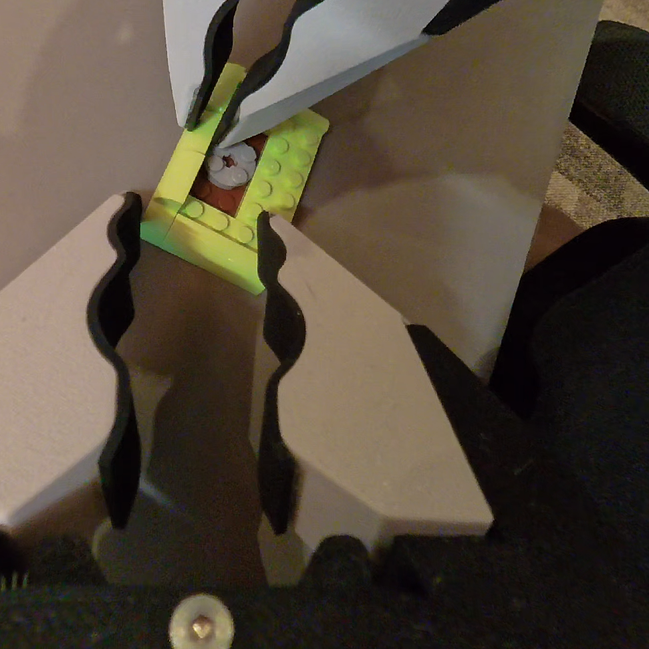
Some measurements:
<question>Please give distance of the surface at (272, 579) from the surface at (373, 61).
[A] 6.6 centimetres [B] 25.1 centimetres [C] 12.8 centimetres [D] 49.2 centimetres</question>
<answer>C</answer>
<question>Compare the surface at (577, 45) with the surface at (113, 521): which one is closer to the camera?
[A] the surface at (577, 45) [B] the surface at (113, 521)</question>
<answer>B</answer>
<question>Now find how far the surface at (577, 45) is from the surface at (136, 358).
[A] 23.1 centimetres [B] 36.3 centimetres [C] 57.2 centimetres</question>
<answer>A</answer>
